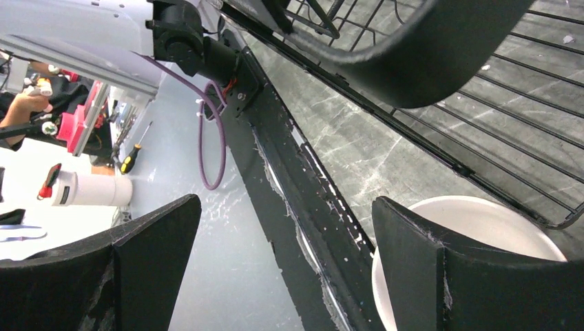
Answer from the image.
[request] How far ahead of your fingertips is the white bowl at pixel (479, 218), counting only the way the gripper faces?
[reply] 1.2 cm
[request] Along the line the hand is pointing, how far ahead of the fingertips does the dish rack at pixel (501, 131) lie?
1: 9.1 cm
2: 19.0 cm
3: 4.3 cm
[reply] 1: 9.1 cm
[request] Horizontally speaking, is the dish rack right of the tool tip?
1: No
2: Yes
[reply] 2: Yes
